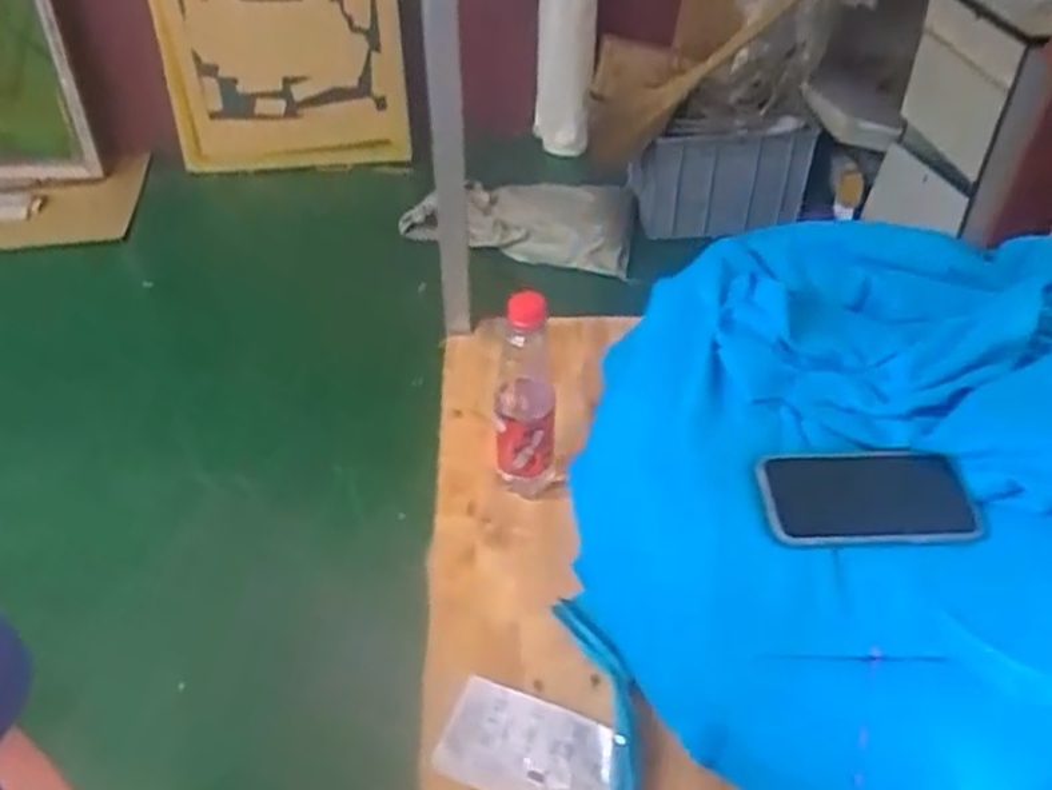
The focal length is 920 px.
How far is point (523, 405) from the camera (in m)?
0.788
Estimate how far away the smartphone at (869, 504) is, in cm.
63.8
